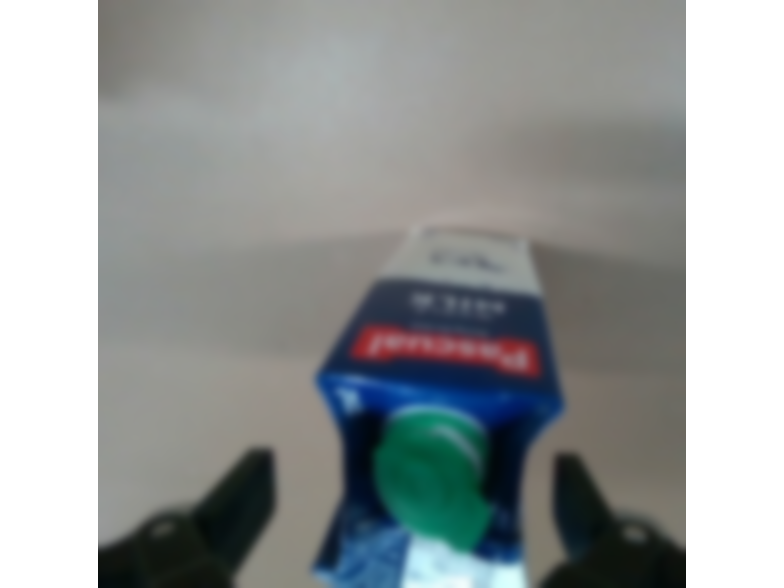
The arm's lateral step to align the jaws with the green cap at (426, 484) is 6 millimeters to the right.
